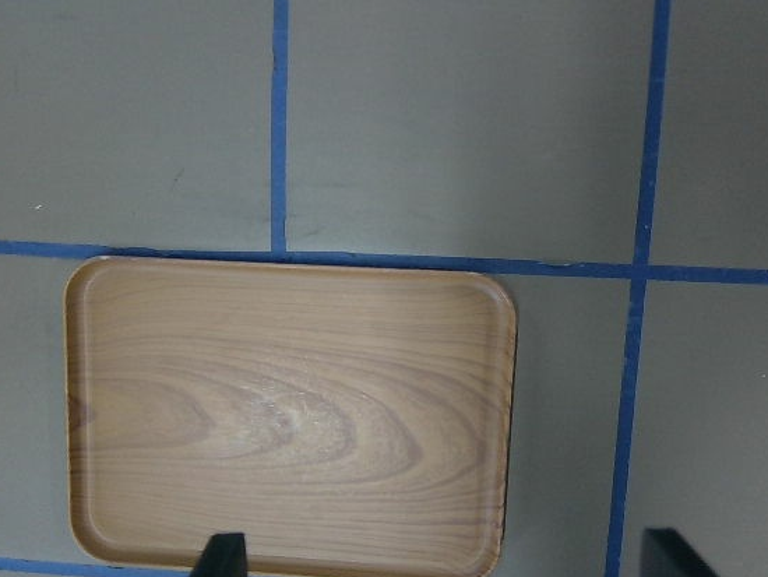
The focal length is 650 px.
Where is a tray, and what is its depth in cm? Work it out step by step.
Pixel: (309, 410)
Opposite edges: (69, 412), (507, 432)
Size in pixels = sqrt((507 - 69)**2 + (432 - 412)**2) = 438 px
Real size ~ 31.4 cm
Distance from the camera = focal length * real size / size in pixels = 650 * 31.4 / 438 = 46.6 cm
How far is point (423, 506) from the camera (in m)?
0.462
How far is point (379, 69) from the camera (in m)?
0.429
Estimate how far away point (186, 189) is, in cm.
44.6
